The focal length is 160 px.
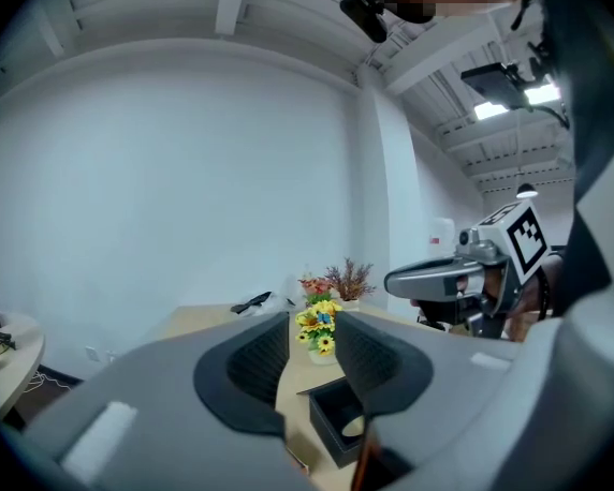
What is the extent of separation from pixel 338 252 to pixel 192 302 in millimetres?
1005

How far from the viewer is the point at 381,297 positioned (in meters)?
1.172

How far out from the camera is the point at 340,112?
1.203 metres

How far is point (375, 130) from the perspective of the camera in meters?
1.134

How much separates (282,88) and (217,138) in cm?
70.8

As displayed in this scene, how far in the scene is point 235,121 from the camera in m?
0.831

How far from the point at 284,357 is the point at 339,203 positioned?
1203 mm

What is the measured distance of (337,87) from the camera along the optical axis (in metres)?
1.189

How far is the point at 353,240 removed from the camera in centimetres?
125.7

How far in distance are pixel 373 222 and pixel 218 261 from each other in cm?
112.9

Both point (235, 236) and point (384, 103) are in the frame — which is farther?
point (384, 103)

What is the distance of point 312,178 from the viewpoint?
1.090 metres

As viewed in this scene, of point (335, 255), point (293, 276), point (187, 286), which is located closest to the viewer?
point (187, 286)

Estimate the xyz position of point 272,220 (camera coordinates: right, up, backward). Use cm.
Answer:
(-21.5, 15.4, -97.3)

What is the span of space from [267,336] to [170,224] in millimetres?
984

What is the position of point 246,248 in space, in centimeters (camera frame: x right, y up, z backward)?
(-35.3, -1.7, -91.2)

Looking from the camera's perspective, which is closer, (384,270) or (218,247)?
(218,247)

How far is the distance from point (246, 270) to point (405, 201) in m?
1.316

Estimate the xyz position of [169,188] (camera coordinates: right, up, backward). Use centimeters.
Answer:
(-76.4, 30.7, -70.8)

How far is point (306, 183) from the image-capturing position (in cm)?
106.8

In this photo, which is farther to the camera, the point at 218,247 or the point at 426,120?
the point at 426,120

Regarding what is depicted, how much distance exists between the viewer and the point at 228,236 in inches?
34.10

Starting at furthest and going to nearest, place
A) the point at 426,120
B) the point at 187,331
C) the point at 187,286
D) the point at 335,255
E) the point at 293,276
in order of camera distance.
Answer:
1. the point at 426,120
2. the point at 335,255
3. the point at 293,276
4. the point at 187,286
5. the point at 187,331
